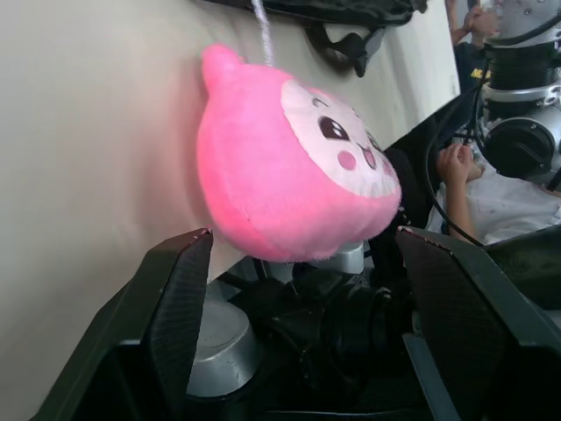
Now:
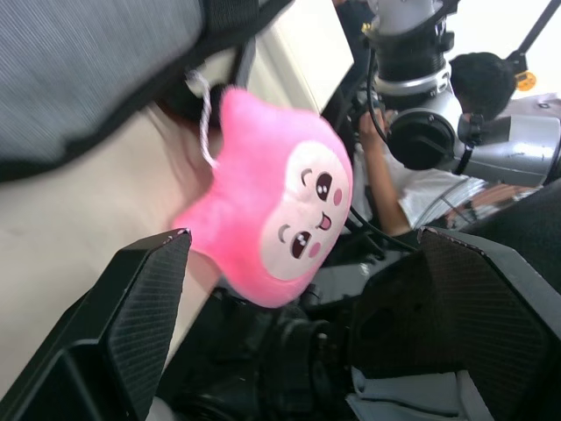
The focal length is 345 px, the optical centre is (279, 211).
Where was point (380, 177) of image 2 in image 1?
[460, 215]
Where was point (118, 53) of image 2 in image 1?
out of view
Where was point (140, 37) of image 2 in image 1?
out of view
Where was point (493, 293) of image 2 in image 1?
on the gripper
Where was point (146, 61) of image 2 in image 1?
out of view
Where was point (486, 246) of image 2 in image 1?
on the gripper
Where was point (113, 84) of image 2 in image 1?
out of view
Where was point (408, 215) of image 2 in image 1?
hidden
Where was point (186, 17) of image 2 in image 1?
out of view
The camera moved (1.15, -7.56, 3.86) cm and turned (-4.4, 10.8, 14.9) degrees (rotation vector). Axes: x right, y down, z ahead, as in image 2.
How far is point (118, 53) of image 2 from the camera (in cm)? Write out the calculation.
Match in image 1: out of view, so can't triangulate
Depth ~ 10.8 cm
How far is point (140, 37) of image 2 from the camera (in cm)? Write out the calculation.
Match in image 1: out of view, so can't triangulate
Depth ~ 11.5 cm
